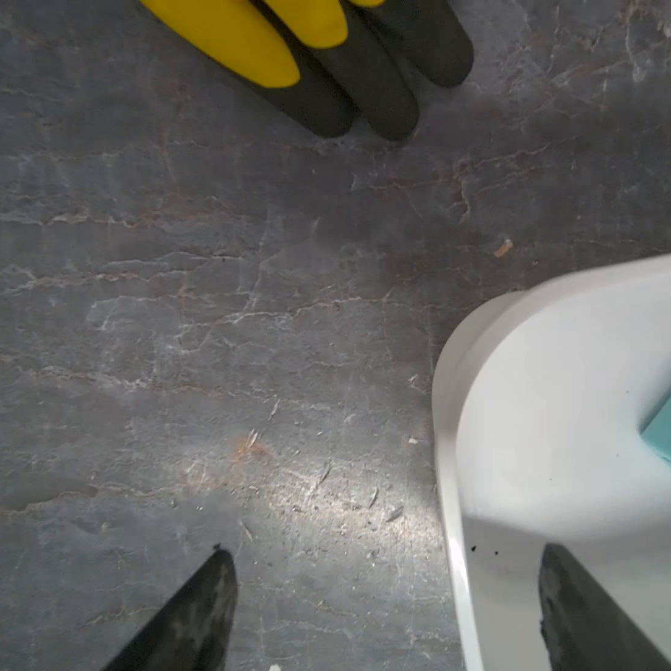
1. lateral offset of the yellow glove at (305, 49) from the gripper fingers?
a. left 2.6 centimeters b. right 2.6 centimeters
a
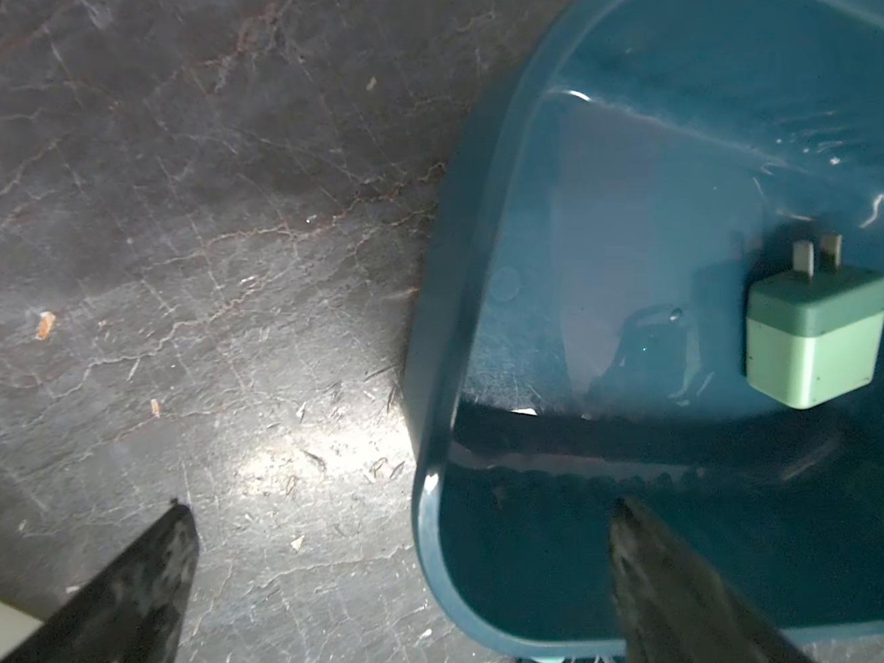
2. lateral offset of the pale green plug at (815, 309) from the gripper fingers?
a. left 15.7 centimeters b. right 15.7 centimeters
b
